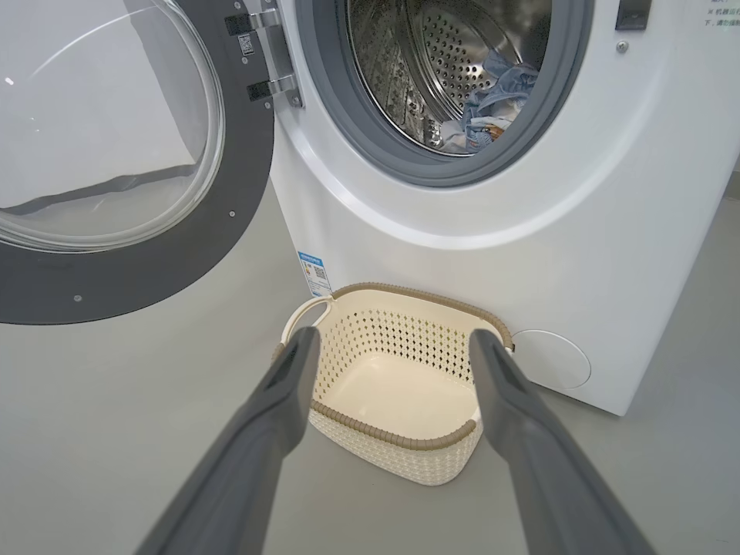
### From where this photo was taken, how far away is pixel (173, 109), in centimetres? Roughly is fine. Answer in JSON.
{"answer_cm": 42}

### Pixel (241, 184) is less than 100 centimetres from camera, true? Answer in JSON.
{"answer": true}

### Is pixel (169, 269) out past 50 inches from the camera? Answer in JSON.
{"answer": false}

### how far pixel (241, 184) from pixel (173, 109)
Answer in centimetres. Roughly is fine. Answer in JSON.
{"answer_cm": 12}

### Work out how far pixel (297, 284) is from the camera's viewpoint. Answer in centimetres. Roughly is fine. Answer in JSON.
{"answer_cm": 86}

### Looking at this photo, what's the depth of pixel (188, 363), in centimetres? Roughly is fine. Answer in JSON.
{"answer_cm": 71}

